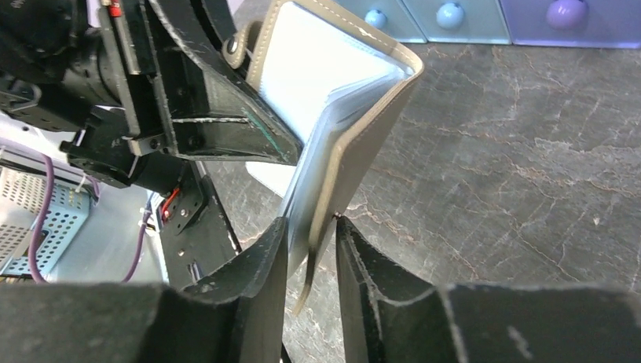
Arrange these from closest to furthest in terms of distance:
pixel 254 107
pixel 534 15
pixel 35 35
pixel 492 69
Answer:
1. pixel 254 107
2. pixel 35 35
3. pixel 534 15
4. pixel 492 69

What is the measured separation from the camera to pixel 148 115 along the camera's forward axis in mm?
199

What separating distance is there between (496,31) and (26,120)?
37.4cm

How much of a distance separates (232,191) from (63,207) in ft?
1.635

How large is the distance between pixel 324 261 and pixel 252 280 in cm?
21.5

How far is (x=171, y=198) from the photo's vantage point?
18.87 inches

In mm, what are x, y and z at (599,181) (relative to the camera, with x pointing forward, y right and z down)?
(192, 157, 0)

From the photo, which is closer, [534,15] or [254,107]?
[254,107]

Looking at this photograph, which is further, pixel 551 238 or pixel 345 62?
pixel 551 238

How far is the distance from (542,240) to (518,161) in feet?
0.174

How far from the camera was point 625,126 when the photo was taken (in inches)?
7.63

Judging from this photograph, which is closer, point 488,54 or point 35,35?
point 35,35

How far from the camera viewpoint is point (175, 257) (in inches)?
17.08

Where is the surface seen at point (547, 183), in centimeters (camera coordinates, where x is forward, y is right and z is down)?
(20.8, 13.9, 0.1)

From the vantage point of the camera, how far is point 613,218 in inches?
7.19

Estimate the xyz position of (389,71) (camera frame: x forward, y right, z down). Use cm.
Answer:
(14.0, 2.8, -4.5)

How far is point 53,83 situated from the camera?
0.782 feet

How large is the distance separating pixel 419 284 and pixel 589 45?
0.770ft

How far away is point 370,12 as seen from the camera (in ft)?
0.990

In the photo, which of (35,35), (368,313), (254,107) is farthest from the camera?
(35,35)

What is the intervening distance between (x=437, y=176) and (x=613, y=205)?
101mm

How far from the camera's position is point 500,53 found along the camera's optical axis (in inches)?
10.17

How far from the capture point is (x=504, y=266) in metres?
0.206
